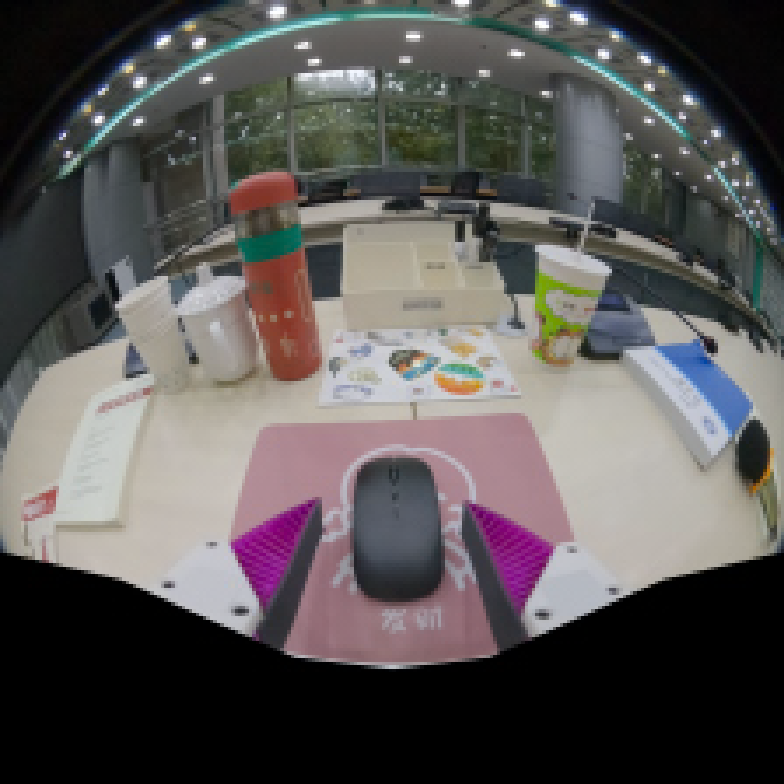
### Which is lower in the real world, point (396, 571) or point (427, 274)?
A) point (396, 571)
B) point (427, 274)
A)

